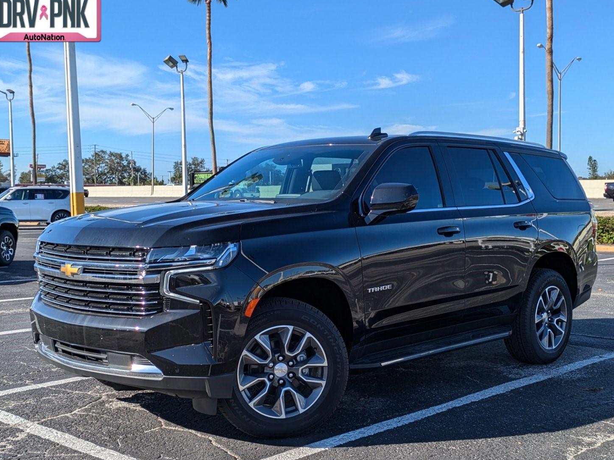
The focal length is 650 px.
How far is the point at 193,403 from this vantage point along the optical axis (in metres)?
3.71

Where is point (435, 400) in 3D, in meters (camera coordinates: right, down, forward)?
(0.94, 1.24, 4.74)

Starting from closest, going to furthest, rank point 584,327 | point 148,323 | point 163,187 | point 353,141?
1. point 148,323
2. point 353,141
3. point 584,327
4. point 163,187

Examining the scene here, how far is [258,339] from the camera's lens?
3.76m

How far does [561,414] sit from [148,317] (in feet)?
9.35

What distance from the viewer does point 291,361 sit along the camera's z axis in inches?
153

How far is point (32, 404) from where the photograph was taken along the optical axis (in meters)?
4.56

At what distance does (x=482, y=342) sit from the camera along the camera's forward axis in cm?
512

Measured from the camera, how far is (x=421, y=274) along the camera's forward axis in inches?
181

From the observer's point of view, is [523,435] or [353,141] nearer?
[523,435]

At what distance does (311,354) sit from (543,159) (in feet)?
11.4

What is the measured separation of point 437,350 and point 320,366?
3.68 feet

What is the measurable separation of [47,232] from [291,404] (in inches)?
75.9

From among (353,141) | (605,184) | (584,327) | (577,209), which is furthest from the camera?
(605,184)

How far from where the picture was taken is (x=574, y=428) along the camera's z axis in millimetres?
4176

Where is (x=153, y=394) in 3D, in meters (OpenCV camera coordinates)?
(-1.13, 1.21, 4.82)

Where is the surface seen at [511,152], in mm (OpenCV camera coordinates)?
(1839, -697, 5842)

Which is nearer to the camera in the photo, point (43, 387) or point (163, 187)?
point (43, 387)

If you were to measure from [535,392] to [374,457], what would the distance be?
73.5 inches

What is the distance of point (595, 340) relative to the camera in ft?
22.2

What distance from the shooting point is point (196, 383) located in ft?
11.6

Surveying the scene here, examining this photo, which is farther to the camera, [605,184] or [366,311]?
[605,184]

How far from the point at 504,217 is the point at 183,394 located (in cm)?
311
